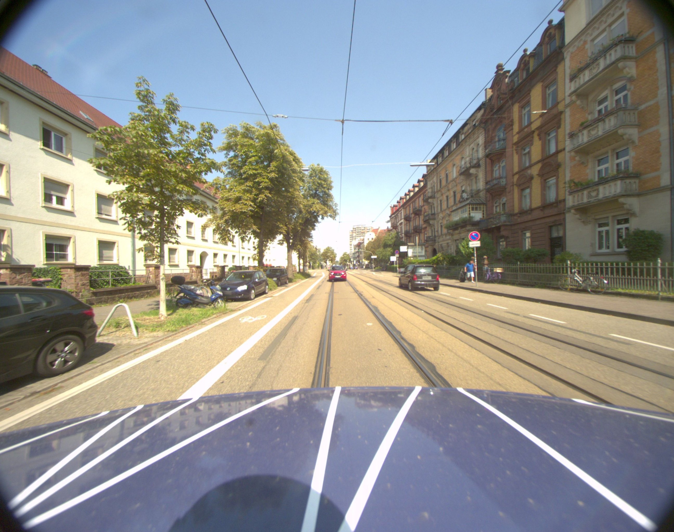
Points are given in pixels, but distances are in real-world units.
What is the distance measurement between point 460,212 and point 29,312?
32.0m

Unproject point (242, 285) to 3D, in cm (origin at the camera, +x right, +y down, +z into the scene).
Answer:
(-469, 84, 1155)

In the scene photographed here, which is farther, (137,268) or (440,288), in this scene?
(137,268)

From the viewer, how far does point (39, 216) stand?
12.2 m

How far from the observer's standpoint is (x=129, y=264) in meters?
17.4

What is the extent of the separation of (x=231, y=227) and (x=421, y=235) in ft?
128

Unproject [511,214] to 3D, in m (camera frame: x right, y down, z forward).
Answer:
(16.36, -5.09, 22.35)

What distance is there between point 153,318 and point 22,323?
4349 mm

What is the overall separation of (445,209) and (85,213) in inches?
1517

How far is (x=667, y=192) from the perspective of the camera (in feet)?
38.9

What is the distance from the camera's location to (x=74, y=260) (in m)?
13.7

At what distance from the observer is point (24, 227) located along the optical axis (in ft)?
37.9

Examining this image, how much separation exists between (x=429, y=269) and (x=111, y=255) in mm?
20913

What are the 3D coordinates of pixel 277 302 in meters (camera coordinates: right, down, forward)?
(-2.96, 1.65, 11.56)

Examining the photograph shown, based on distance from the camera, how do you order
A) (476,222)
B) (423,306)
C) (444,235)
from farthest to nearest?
(444,235)
(476,222)
(423,306)

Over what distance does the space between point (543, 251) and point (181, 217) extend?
808 inches

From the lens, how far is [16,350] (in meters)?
3.21

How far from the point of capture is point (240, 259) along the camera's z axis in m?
37.4

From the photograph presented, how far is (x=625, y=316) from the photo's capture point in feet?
22.0

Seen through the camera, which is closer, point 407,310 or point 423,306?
point 407,310

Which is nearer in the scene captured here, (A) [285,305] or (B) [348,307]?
(B) [348,307]

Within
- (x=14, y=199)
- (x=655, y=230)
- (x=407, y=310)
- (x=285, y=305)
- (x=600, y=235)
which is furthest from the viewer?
(x=600, y=235)

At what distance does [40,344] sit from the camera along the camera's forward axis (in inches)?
133
